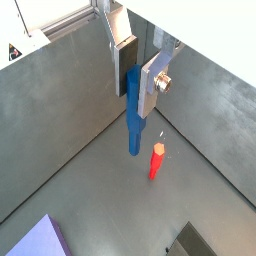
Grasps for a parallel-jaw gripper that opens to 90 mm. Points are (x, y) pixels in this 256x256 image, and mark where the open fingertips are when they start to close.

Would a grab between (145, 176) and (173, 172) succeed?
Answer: No

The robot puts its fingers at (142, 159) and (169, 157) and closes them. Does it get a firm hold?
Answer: Yes

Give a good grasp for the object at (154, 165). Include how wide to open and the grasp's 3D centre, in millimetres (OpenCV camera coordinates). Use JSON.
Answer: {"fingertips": [[146, 153], [166, 164]], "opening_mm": 45, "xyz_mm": [69, 48, 339]}

